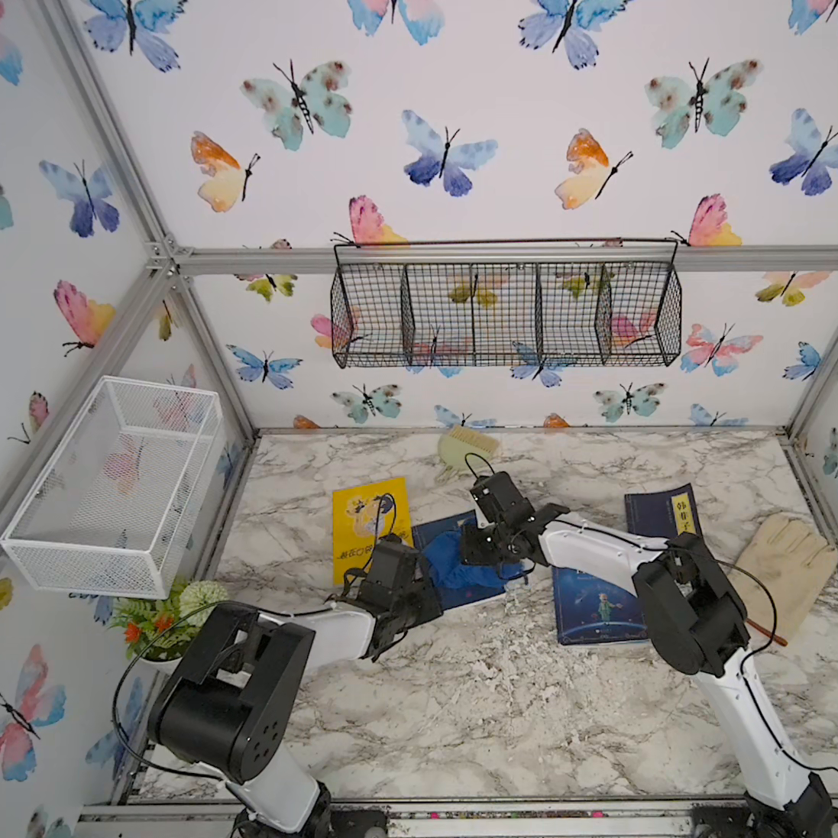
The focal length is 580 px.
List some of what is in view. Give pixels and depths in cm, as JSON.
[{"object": "dark blue Chinese book", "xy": [421, 535], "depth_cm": 105.0}]
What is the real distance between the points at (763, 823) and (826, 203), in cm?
88.6
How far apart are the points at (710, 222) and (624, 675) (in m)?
0.737
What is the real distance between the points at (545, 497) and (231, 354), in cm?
67.1
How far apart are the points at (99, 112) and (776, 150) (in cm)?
95.1
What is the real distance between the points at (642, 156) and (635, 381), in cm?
44.1
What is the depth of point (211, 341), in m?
1.072
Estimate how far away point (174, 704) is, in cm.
47.0
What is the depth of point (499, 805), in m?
0.784
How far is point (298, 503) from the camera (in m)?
1.112
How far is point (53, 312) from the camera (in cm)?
76.3
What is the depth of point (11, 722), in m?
0.676
